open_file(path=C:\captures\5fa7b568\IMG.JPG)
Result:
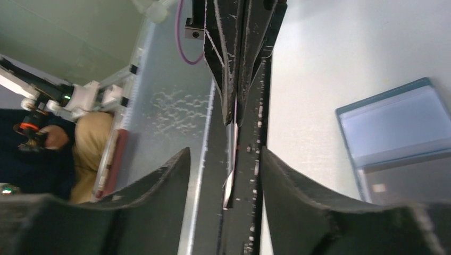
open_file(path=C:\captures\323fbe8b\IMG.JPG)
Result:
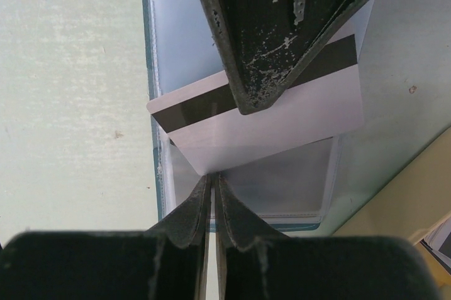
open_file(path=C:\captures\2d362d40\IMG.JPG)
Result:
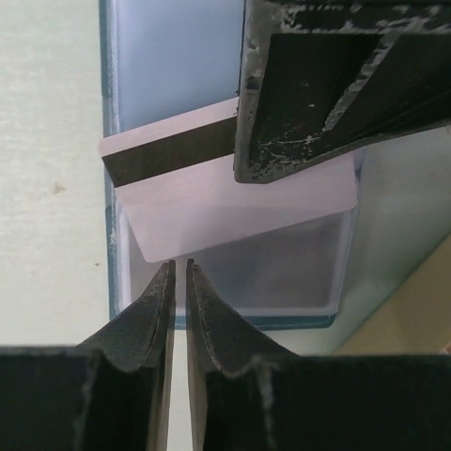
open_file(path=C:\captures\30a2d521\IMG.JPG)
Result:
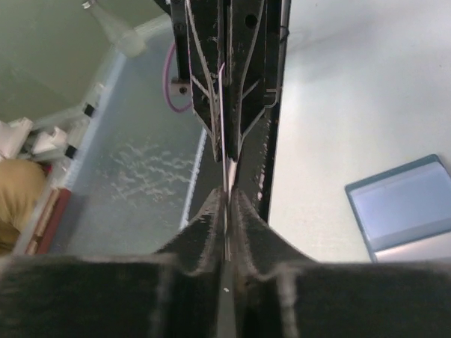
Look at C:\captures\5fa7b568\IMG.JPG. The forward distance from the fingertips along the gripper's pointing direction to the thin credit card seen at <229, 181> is 9.2cm.
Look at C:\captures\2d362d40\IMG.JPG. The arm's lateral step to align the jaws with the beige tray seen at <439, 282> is 10.6cm to the right.
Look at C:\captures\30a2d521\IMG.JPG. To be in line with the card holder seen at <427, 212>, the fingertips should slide 19.7cm to the right.
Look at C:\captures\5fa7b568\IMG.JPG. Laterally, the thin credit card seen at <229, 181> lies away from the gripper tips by 0.6cm to the right.
